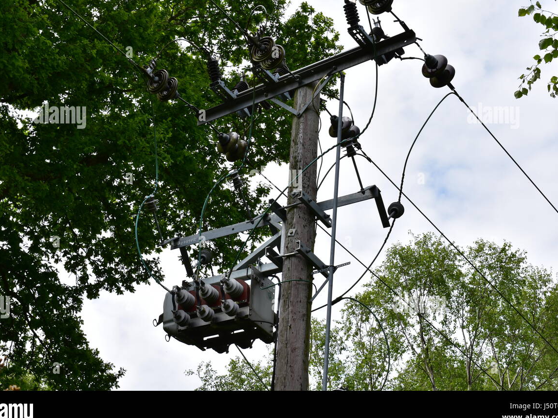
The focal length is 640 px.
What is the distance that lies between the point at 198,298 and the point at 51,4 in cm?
896

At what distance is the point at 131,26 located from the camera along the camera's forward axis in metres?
14.6

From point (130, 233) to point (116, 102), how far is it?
3.52 m

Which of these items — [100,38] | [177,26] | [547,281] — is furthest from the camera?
[547,281]

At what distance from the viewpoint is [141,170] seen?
15560 mm

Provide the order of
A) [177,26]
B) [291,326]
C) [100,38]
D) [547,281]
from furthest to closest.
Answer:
[547,281]
[177,26]
[100,38]
[291,326]

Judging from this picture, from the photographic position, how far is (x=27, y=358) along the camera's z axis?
1459 cm

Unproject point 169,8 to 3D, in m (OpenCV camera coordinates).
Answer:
(-3.08, -5.63, 18.02)

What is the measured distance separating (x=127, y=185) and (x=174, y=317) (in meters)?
8.69

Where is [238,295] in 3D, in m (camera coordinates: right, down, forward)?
(-0.46, 0.98, 7.31)

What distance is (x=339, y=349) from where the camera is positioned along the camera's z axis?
30906 mm

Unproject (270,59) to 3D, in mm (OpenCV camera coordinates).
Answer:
(-106, -1812, 7776)

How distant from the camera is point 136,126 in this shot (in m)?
13.7

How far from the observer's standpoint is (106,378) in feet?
48.3

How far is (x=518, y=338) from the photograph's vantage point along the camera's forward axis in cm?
2832

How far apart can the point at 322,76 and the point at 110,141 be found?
297 inches

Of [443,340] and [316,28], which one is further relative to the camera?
[443,340]

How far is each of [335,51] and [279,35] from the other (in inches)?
69.1

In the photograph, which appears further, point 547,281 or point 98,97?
point 547,281

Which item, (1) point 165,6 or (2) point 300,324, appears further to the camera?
(1) point 165,6

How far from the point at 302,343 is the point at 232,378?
94.5ft

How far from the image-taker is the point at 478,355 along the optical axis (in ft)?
93.1

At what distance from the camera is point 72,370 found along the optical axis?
14.2m
